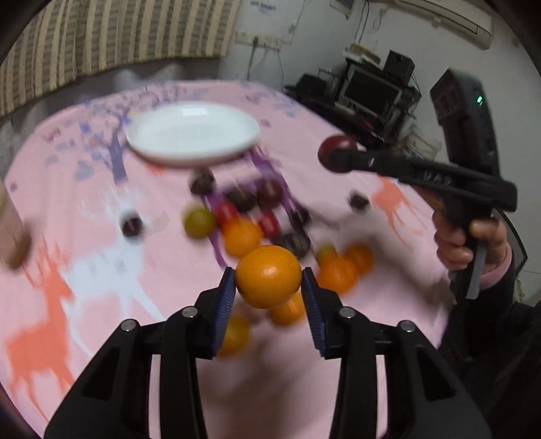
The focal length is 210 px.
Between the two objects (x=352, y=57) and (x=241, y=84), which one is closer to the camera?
(x=241, y=84)

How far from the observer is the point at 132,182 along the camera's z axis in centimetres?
24.8

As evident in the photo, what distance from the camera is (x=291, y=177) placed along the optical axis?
1.106 feet

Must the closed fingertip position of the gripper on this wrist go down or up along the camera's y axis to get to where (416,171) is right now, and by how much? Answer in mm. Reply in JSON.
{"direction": "up", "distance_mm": 68}

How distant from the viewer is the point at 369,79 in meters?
1.127

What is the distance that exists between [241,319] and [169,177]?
22.3 cm

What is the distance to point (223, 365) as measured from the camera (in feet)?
0.467

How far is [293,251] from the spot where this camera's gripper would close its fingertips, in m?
0.094

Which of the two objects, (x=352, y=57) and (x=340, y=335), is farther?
(x=352, y=57)

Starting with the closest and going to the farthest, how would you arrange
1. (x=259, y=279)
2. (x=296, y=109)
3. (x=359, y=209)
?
(x=259, y=279) → (x=359, y=209) → (x=296, y=109)

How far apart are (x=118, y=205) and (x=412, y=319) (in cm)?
40.4

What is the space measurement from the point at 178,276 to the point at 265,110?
0.509 metres

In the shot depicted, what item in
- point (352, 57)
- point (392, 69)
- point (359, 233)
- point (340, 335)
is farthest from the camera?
point (352, 57)

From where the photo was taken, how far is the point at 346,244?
0.873 feet

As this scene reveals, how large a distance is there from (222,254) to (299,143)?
0.316 metres

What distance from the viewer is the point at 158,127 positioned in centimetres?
35.2

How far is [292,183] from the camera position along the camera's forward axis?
32.7 cm

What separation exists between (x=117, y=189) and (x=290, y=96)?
1410 mm

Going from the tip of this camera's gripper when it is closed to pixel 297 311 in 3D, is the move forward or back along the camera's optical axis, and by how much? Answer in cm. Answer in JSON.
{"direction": "forward", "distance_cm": 3.4}

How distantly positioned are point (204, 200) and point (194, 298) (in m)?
0.130

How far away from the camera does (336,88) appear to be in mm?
1349

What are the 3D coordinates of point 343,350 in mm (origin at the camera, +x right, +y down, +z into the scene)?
(26, 43, 58)

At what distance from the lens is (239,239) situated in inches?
7.89

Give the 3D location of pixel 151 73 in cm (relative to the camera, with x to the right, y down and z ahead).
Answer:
(-60.3, -77.2, 74.6)

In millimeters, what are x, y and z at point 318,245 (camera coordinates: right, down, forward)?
(64, 29, 256)

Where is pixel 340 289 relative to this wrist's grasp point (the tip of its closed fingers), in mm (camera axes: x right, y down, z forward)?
(72, 30, 56)

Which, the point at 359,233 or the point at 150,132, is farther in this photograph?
the point at 150,132
